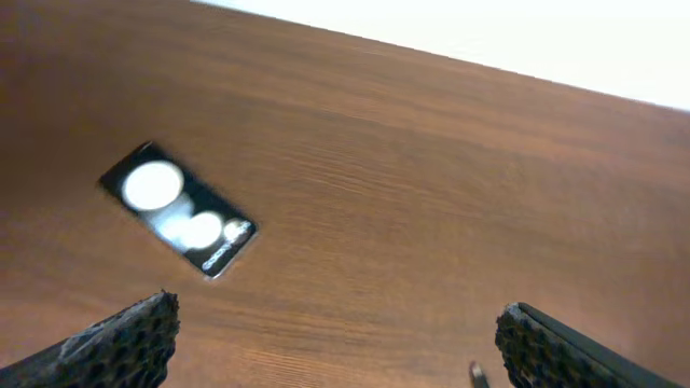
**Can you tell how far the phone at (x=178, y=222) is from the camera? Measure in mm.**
about 351 mm

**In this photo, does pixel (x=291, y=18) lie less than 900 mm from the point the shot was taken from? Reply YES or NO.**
YES

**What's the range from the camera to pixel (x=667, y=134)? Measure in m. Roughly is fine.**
about 0.50 m

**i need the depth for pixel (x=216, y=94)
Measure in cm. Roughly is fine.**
about 43 cm

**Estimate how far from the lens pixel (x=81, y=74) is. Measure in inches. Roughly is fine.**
about 17 in

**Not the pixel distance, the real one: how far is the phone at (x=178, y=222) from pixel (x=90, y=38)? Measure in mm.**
about 301 mm

